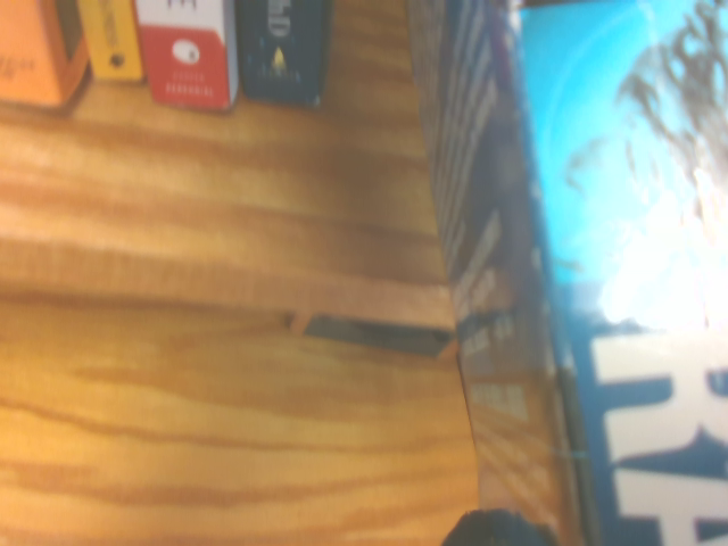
Compute the depth of the shelf board seen at column 228, row 240 in camera coordinates.
18.5 centimeters.
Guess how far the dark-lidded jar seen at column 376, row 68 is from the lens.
Not in frame.
